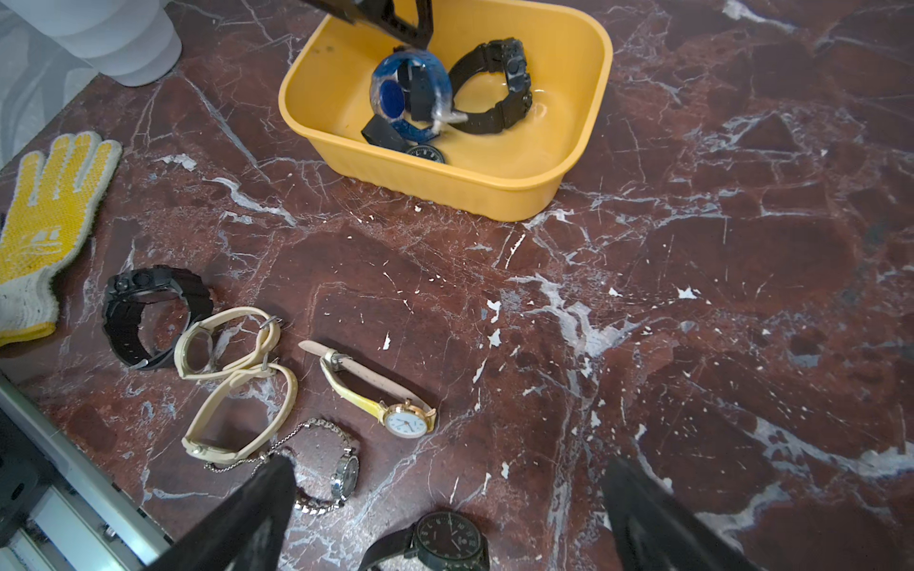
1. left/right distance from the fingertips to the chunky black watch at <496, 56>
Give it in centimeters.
right 4.2
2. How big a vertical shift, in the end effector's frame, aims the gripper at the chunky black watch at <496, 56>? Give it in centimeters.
up 13.2
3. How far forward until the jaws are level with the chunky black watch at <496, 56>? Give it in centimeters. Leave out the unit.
28.4
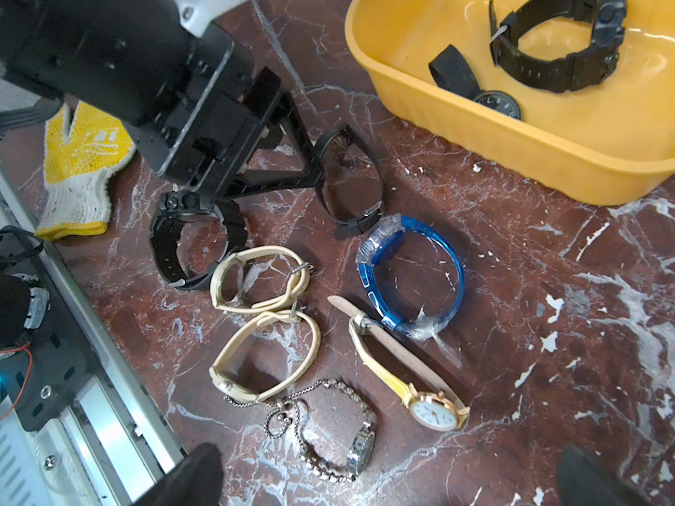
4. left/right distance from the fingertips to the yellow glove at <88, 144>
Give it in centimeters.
left 31.6
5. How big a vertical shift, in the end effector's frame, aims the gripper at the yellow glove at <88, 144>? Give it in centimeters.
up 2.5
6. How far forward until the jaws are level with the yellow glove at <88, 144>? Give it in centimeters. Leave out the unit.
31.5
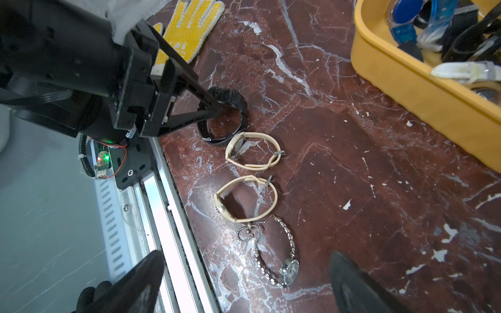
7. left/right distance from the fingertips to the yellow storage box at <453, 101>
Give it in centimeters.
right 17.7
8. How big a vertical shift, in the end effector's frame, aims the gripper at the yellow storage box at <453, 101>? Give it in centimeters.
up 6.1
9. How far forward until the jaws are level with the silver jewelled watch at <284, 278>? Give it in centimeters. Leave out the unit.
5.6
